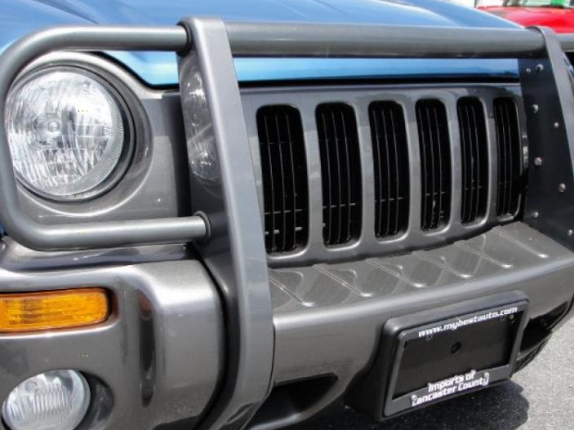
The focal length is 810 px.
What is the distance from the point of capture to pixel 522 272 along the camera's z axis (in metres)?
2.00

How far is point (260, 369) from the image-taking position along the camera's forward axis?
1624mm

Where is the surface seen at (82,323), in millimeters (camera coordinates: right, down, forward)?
(-394, 210, 1577)

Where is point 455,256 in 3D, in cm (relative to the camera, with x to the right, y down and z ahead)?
(43, 11, 205)

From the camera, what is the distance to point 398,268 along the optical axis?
1.95 metres

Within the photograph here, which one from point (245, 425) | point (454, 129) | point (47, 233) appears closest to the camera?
point (47, 233)

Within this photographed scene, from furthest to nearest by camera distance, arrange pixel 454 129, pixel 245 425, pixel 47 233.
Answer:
pixel 454 129
pixel 245 425
pixel 47 233

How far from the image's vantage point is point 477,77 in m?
2.22

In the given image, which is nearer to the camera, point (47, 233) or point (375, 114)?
point (47, 233)

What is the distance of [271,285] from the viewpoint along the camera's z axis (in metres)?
1.79

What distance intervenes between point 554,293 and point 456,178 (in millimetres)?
390

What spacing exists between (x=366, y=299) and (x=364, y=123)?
0.45 metres

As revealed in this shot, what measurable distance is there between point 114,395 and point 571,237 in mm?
1252

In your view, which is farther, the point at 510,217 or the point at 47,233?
the point at 510,217

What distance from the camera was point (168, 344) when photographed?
1584 millimetres

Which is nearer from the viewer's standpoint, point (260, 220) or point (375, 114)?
point (260, 220)

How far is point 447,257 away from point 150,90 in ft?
2.77

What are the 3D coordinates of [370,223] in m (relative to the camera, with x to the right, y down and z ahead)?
(0.20, 0.02, 1.98)

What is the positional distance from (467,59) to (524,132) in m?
0.30

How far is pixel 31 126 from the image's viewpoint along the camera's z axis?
164cm

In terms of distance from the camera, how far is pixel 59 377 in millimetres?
1633

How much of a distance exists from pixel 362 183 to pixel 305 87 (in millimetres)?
266

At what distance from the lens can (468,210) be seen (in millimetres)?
2254
